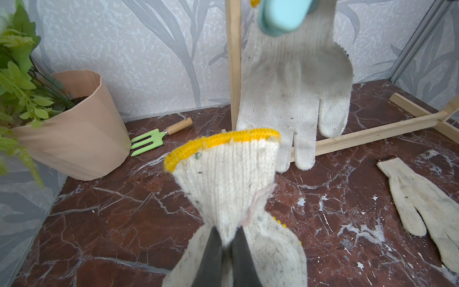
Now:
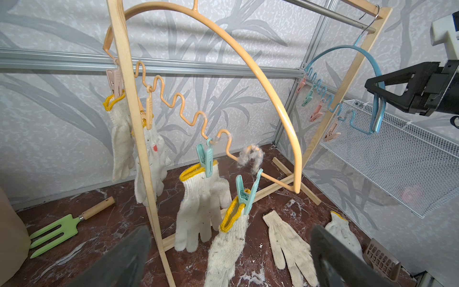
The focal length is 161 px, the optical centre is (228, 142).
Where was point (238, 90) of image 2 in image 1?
out of view
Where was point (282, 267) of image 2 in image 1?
[420, 233]
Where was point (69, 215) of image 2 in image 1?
[157, 129]
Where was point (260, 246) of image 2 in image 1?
[374, 198]
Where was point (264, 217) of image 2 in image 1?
[379, 163]
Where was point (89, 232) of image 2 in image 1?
[172, 145]
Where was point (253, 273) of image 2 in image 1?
[363, 226]
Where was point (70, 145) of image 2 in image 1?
[154, 61]
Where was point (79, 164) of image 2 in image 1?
[162, 85]
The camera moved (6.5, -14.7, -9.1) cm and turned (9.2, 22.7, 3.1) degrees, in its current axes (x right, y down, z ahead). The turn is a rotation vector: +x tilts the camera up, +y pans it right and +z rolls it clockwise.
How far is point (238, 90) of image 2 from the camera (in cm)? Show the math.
In image 1: out of view, so can't triangulate
Depth ≈ 68.2 cm
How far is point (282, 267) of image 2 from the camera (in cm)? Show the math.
In image 1: (420, 233)
Lens distortion: small, but non-square pixels can throw off triangulation
Depth ≈ 46.9 cm
